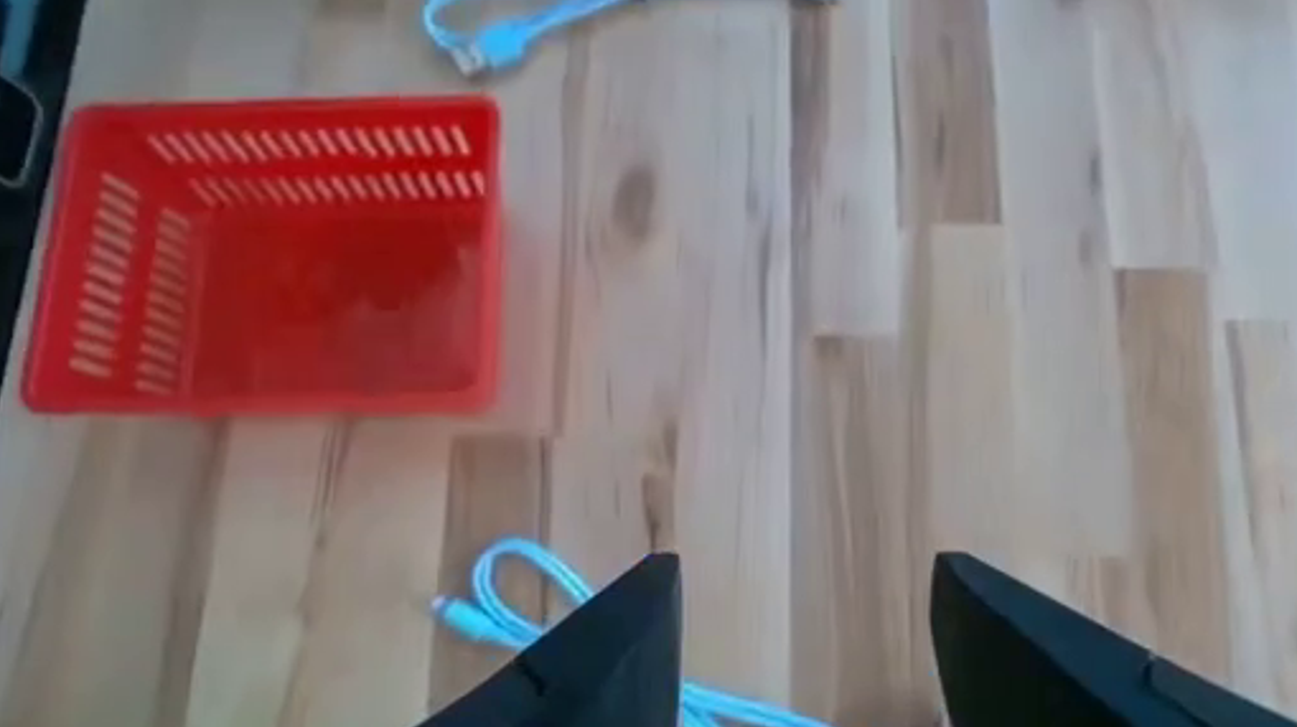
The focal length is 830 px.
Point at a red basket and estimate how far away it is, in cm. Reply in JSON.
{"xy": [270, 285], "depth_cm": 33.3}
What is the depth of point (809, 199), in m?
0.344
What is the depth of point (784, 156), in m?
0.348
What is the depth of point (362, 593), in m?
0.309
